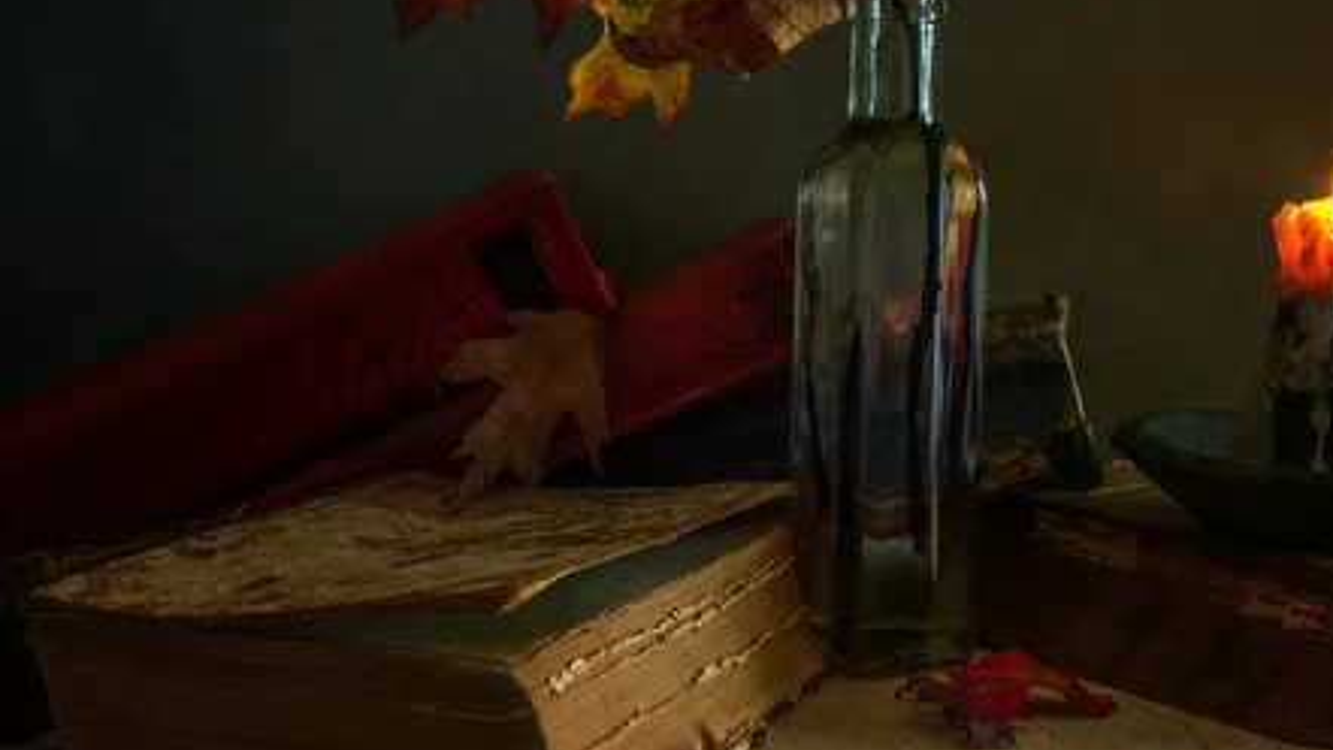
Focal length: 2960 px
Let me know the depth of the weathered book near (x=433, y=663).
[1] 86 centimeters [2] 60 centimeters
1

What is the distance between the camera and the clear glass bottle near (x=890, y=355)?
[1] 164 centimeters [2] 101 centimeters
2

